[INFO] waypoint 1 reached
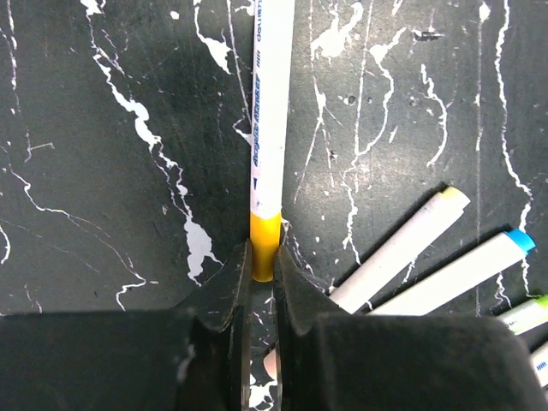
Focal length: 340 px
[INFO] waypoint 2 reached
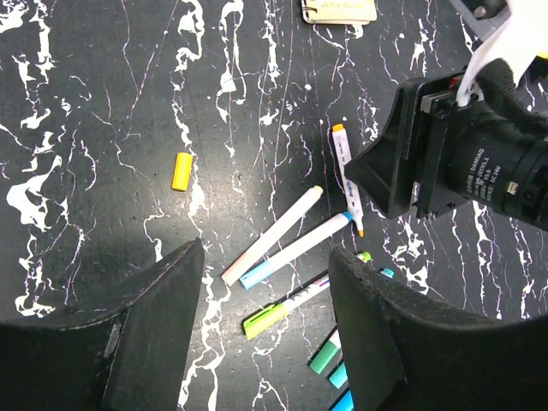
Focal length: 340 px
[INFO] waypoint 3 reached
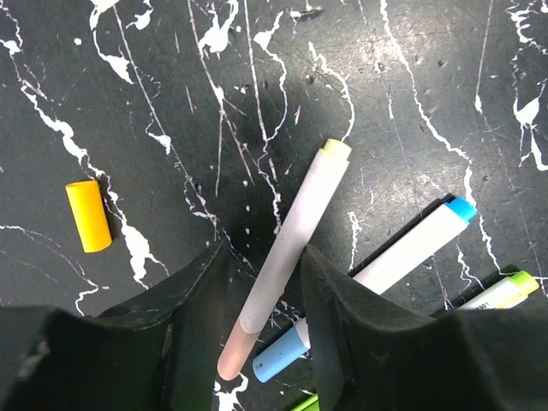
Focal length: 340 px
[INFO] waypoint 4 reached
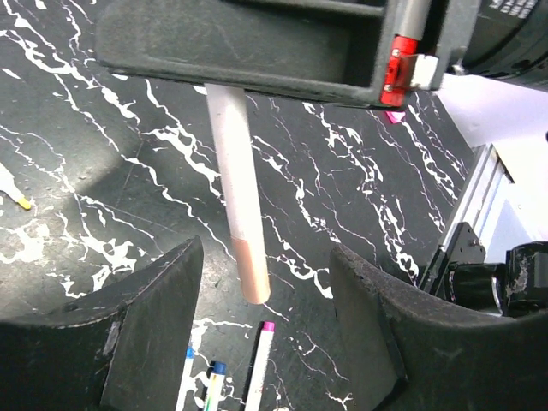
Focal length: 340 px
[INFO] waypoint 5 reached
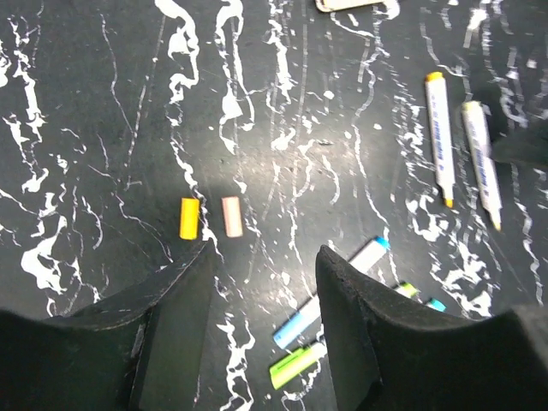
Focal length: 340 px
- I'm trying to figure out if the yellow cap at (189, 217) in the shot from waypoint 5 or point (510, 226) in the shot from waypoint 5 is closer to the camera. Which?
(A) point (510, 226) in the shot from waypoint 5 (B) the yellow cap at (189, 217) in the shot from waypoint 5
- B
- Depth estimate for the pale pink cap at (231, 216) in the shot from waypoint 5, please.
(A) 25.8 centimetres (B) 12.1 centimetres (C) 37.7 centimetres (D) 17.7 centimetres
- A
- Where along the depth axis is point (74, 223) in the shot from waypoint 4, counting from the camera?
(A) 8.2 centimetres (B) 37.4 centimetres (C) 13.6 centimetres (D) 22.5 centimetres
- D
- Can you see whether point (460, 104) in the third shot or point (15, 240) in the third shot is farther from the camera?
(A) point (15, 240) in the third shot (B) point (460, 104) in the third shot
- A
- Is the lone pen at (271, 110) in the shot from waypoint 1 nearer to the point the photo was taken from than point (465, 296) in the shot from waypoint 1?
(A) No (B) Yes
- B
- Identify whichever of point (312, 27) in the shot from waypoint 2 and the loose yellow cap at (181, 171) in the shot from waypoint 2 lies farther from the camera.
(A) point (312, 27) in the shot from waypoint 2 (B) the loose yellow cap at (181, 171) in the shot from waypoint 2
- A
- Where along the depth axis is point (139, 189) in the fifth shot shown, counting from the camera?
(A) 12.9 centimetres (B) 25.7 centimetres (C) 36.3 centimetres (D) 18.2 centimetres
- B
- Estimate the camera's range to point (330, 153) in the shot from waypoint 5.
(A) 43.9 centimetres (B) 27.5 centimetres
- B
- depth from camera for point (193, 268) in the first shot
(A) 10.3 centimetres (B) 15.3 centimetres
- B
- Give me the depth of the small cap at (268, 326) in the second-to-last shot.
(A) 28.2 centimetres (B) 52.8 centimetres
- A
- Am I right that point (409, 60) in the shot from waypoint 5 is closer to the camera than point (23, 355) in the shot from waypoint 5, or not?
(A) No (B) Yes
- A
